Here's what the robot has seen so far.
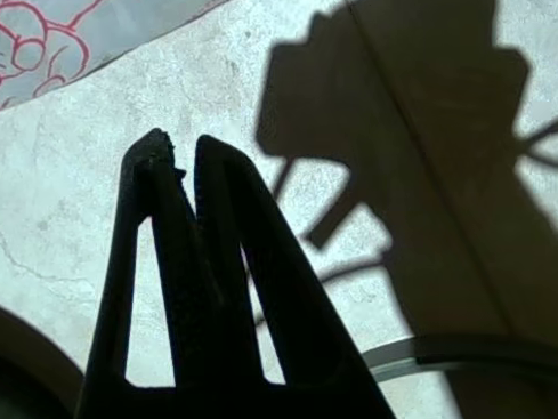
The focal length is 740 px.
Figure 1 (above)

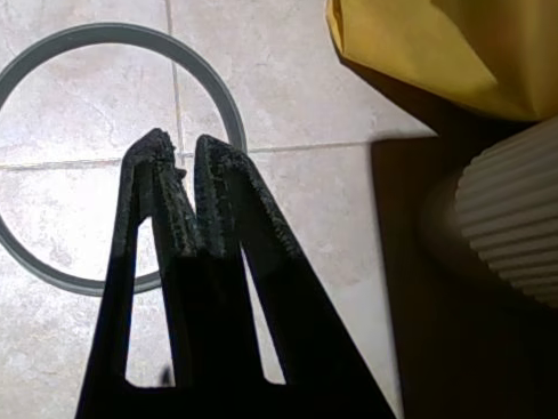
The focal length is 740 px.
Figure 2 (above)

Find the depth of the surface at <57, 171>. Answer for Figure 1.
40.1 centimetres.

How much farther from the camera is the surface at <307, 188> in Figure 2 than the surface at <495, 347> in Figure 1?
31.3 centimetres.

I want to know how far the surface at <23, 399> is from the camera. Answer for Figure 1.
41.3 centimetres.

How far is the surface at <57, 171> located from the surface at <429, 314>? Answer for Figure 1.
21.3 centimetres.

